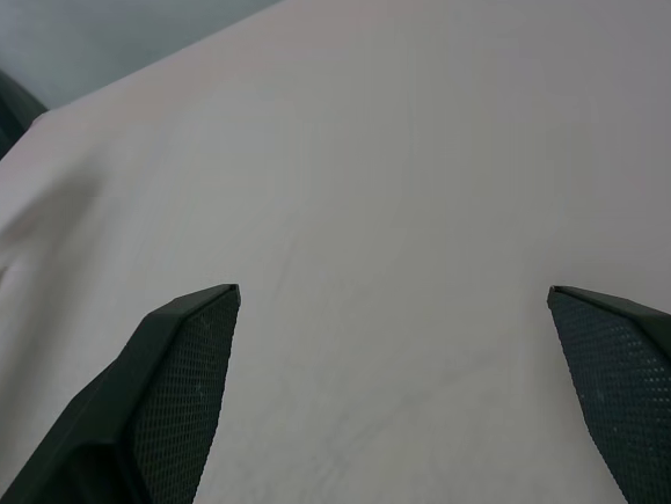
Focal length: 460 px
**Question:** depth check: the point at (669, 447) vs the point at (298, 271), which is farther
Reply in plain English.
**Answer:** the point at (298, 271)

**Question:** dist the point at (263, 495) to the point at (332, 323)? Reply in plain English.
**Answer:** That's roughly 7.7 cm.

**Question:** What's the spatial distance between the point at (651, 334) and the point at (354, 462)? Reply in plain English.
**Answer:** The distance is about 12.9 cm.

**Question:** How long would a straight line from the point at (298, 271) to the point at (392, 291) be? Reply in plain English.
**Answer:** About 5.8 cm apart.

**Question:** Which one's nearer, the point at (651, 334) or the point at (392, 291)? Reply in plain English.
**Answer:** Should be the point at (651, 334).

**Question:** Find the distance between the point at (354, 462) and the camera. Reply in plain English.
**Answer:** That's 17.2 cm.

